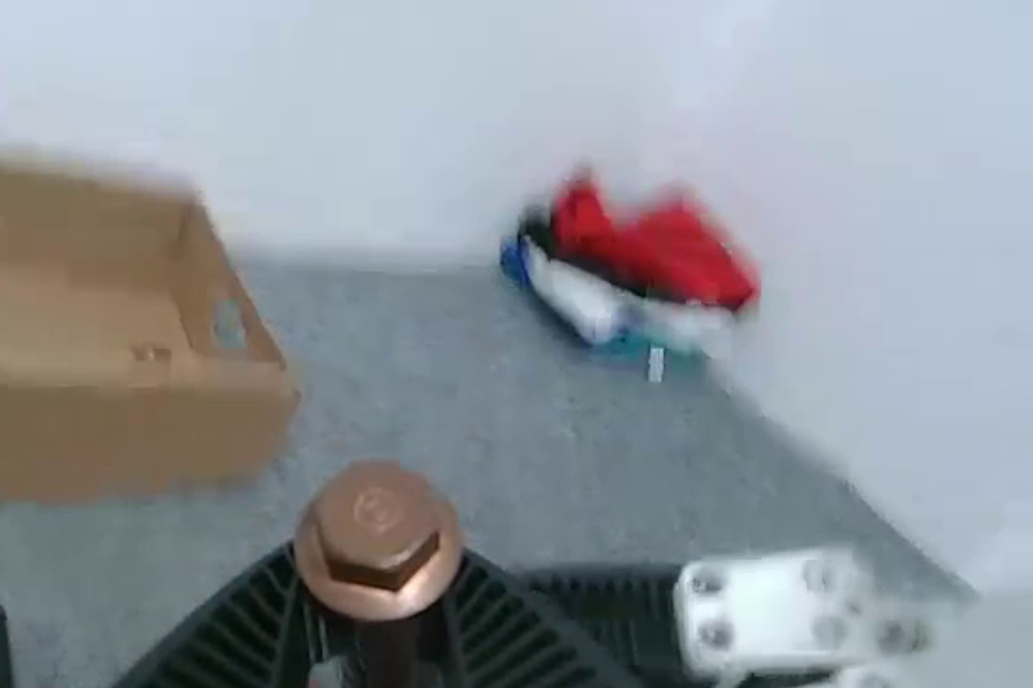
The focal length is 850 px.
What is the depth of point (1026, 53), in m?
0.57
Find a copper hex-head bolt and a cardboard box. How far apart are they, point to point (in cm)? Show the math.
Copper hex-head bolt: at (377, 536), depth ≈ 11.3 cm
Cardboard box: at (121, 372), depth ≈ 31.4 cm
Difference in the image plane ≈ 10.6 cm
Depth difference = 31.4 - 11.3 = 20.1 cm
Distance = sqrt(difference in the image plane^2 + depth difference^2) = sqrt(10.6^2 + 20.1^2) = 22.7 cm
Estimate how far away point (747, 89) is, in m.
0.73
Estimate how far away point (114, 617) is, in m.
0.29
